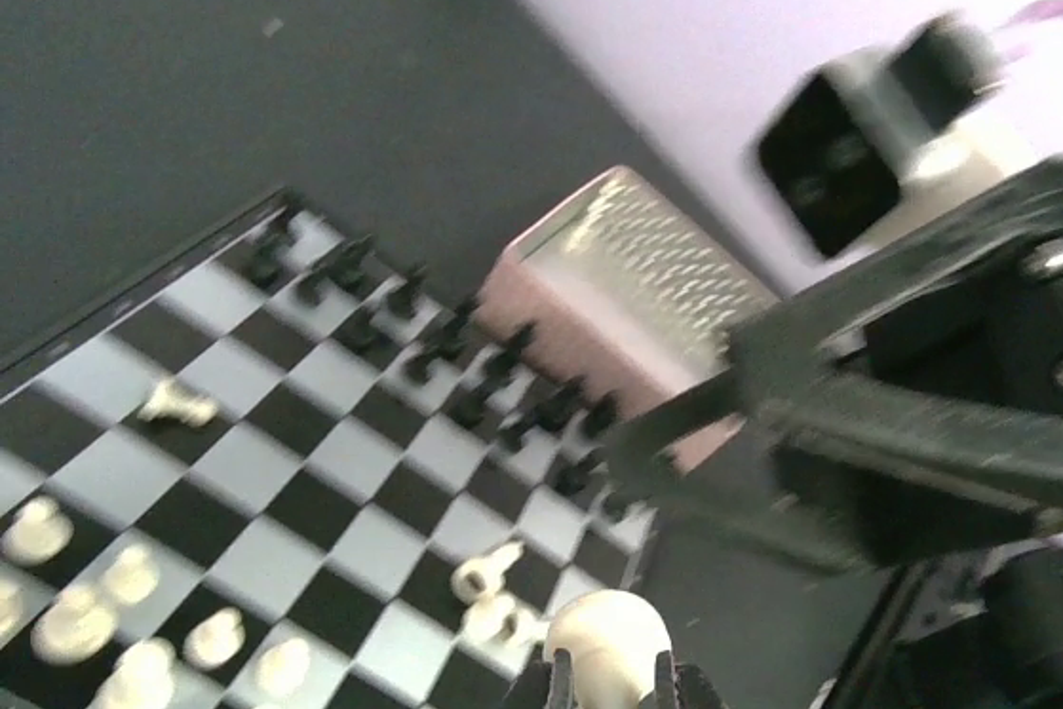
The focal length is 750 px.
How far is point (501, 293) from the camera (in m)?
0.43
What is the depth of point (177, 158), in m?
0.39
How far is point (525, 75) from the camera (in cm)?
64.6
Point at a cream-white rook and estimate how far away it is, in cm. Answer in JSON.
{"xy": [40, 533], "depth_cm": 24.3}
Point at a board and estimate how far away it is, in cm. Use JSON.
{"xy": [324, 510], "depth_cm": 31.1}
